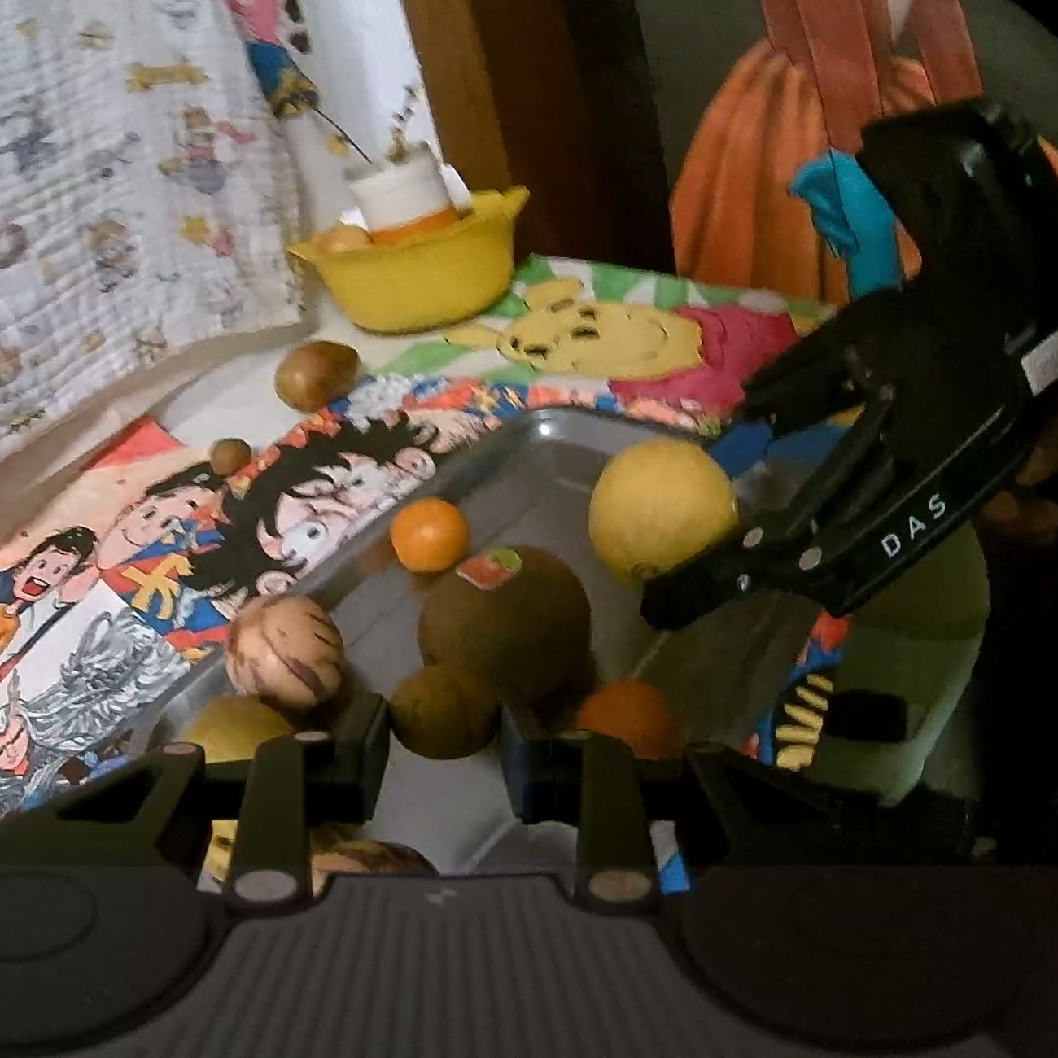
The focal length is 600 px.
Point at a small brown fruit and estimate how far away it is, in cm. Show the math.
Location: (441, 705)
Endpoints: (430, 758), (455, 666)
Span in pixels = sqrt((455 - 430)**2 + (758 - 666)**2) = 95 px
Actual span ~ 2.5 cm
Distance from the camera = focal length * actual span / span in pixels = 600 * 2.5 / 95 = 15.8 cm
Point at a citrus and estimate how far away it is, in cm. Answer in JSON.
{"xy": [657, 505], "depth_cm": 18.8}
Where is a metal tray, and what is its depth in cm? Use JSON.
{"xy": [518, 436], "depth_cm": 34.0}
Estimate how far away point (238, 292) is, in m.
0.47
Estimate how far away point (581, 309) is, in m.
0.49
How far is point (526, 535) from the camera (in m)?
0.29
